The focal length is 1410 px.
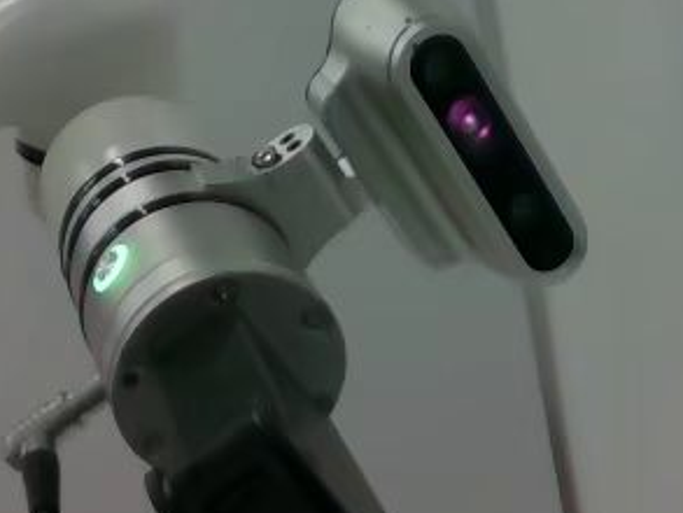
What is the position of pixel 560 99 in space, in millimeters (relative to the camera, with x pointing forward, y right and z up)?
(1198, 188, 135)

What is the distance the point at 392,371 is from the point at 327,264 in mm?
131

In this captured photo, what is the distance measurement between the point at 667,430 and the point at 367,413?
0.41 meters

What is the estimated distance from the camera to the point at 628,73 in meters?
1.03

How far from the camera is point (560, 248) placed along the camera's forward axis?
1.452 ft

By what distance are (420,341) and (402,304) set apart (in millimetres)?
44

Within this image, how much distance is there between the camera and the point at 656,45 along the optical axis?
971 mm

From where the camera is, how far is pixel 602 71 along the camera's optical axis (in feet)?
3.56

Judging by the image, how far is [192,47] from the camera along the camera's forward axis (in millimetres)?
1382

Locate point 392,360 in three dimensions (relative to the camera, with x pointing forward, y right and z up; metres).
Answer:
(1.452, 0.053, -0.106)

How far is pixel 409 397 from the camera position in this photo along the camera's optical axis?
1461 millimetres

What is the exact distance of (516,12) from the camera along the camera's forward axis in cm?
126.7

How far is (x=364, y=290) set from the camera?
4.710 feet

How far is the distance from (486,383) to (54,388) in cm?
43.1

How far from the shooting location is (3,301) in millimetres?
1417

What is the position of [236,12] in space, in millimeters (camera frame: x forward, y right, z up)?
(1376, -102, 238)
